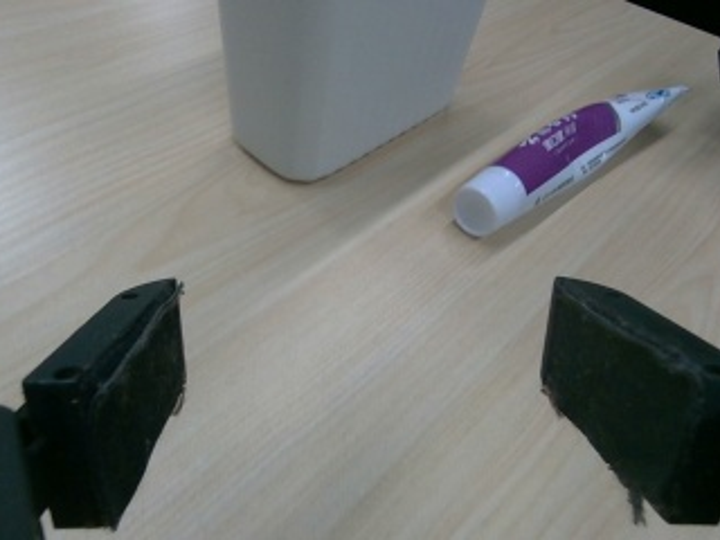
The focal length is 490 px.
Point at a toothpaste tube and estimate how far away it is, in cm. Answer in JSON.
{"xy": [565, 151], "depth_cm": 26.3}
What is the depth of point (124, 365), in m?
0.072
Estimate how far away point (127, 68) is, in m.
0.320
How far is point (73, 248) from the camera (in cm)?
21.9
